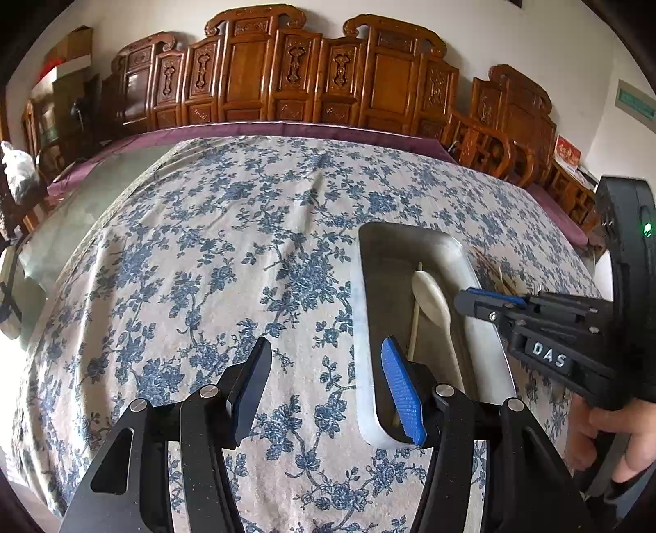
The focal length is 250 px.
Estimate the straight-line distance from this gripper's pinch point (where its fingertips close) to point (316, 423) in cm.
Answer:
8.9

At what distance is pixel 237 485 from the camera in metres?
0.13

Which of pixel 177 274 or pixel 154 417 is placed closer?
pixel 154 417

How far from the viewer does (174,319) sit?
0.21m

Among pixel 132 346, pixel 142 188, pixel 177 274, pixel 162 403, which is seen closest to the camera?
pixel 162 403

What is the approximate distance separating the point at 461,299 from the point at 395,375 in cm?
10.8

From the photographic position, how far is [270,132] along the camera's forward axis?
0.89m

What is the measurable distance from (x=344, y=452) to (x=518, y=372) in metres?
0.21

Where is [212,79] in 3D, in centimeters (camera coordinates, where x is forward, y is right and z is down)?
(87.5, -58.5, -101.2)

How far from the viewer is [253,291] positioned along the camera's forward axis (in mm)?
247

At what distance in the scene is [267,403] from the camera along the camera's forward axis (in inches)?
7.06

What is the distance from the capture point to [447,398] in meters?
0.07

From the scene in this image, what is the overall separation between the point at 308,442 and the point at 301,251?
8.09 inches

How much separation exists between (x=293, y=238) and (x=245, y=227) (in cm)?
6.8

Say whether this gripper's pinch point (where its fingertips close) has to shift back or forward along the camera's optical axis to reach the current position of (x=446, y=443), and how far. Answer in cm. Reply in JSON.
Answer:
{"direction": "back", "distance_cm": 7.8}

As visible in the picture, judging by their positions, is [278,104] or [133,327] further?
[278,104]

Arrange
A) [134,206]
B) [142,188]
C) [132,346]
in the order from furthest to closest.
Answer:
[142,188] → [134,206] → [132,346]

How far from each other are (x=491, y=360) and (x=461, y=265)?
0.11 meters

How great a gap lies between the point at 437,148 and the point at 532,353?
1191mm

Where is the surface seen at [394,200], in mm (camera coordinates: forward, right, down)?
(396, 111, -130)

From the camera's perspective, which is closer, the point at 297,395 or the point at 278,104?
the point at 297,395

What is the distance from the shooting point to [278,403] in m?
0.18

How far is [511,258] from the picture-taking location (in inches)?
13.60

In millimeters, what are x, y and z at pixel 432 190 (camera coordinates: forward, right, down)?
(447, 206, -174)

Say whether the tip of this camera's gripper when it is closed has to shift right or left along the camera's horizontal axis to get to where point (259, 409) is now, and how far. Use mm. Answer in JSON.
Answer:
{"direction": "left", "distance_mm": 53}

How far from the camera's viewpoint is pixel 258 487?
0.436 ft

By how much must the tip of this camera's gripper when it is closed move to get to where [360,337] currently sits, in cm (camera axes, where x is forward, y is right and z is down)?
(5.4, 2.5, 0.9)
